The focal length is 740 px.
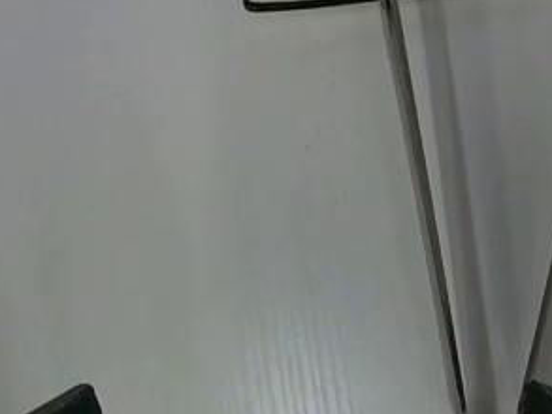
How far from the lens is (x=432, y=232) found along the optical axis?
29.0 cm

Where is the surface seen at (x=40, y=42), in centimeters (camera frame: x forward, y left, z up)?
(37.2, 11.3, 7.8)

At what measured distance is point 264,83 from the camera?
32.5 cm

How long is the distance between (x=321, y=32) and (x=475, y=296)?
0.418 ft

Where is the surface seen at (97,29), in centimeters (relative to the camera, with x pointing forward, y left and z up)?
(36.1, 8.3, 8.2)

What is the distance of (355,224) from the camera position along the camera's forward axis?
0.30 m

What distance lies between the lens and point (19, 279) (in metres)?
0.36

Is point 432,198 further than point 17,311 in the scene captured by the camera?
No

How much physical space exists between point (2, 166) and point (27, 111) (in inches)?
1.16

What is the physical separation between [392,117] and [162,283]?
4.88 inches

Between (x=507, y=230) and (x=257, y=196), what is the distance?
106mm

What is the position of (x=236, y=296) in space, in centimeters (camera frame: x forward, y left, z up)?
(31.8, 1.7, -3.9)

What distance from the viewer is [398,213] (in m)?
0.30

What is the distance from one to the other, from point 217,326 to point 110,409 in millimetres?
67

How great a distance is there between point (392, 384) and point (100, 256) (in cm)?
14.8

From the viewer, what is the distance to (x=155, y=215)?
33.7 cm

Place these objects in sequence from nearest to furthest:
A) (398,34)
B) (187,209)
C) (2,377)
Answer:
(398,34) → (187,209) → (2,377)

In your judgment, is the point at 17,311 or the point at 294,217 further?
the point at 17,311

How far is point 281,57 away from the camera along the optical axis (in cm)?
32.4

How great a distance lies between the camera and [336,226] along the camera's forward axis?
305mm

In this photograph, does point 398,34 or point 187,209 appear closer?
point 398,34

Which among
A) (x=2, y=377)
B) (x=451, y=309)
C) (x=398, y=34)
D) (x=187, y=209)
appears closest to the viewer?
(x=451, y=309)

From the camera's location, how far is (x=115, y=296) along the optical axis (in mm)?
340
